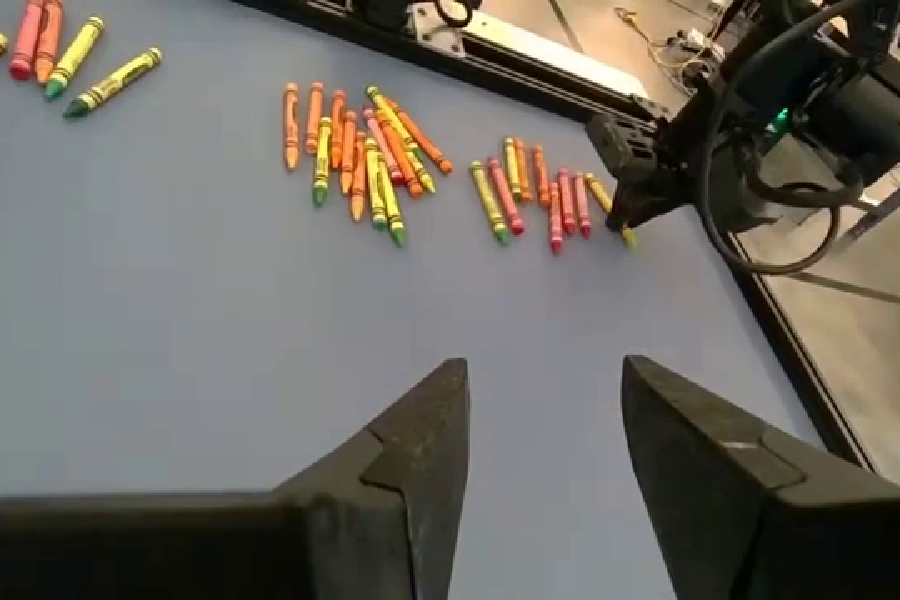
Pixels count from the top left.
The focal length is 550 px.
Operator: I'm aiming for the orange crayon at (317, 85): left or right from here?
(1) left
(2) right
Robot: (1)
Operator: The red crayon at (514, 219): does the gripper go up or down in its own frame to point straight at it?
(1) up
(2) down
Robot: (2)
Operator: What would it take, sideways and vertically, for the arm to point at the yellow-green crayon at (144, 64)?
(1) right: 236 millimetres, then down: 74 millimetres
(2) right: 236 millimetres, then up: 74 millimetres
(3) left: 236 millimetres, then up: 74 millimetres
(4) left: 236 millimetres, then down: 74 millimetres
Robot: (3)
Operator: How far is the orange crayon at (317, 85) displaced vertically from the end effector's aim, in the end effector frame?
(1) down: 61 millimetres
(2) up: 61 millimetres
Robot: (2)
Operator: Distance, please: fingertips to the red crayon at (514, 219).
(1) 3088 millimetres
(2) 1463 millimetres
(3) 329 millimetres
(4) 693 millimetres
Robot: (3)
